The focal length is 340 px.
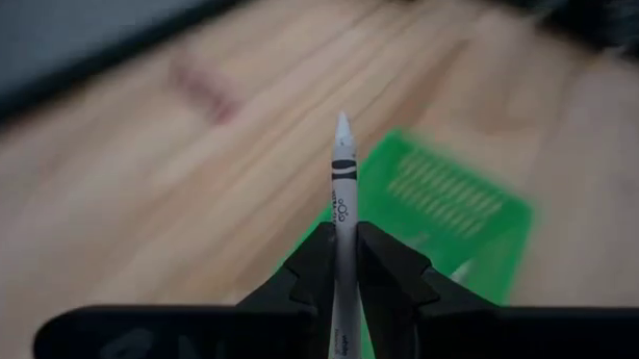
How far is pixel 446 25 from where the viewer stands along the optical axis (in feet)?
1.537

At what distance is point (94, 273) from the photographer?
22.8cm

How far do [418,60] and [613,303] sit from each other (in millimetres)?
305

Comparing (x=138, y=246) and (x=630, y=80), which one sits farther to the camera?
(x=630, y=80)

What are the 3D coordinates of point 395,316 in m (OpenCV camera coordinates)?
(0.016, 0.029, 0.069)

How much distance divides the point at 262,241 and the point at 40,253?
153mm

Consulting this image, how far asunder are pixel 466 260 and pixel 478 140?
140 mm

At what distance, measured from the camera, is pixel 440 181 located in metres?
0.236

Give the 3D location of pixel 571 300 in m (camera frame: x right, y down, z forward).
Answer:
(0.189, 0.090, 0.248)

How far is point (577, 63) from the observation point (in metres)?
0.439

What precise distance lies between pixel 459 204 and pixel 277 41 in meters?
0.294

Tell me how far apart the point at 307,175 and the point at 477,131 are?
0.613 feet

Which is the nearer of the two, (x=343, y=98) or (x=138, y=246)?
(x=138, y=246)

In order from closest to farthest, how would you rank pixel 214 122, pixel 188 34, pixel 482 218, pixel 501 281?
pixel 501 281 → pixel 482 218 → pixel 214 122 → pixel 188 34

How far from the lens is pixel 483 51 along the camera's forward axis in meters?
0.437

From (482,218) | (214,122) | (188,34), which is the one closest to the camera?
(482,218)

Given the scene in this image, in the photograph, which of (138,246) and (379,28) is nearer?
(138,246)

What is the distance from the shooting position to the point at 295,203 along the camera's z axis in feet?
0.905

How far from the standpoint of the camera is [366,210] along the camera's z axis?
27.2 cm

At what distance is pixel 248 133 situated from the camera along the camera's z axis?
317 mm

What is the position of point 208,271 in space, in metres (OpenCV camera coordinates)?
(-0.078, 0.065, 0.237)

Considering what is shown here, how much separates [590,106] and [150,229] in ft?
1.577

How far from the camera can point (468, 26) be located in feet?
1.547
